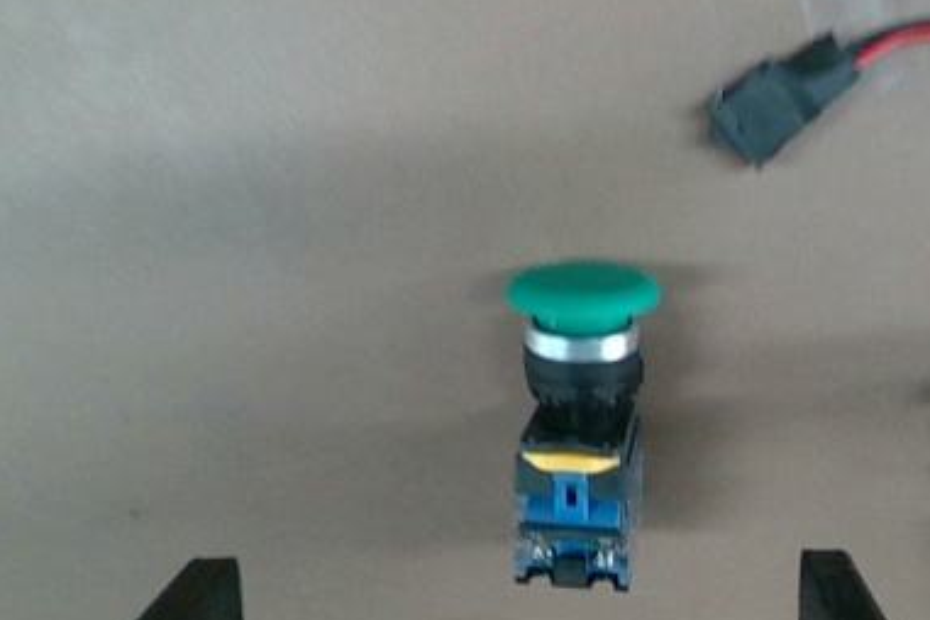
The alignment correction needed for the green-capped button near (574, 299) in the end effector's frame is 0.007 meters to the right and 0.037 meters up.
The fingertips would draw level with the green-capped button near (574, 299) after a forward move of 0.069 meters.
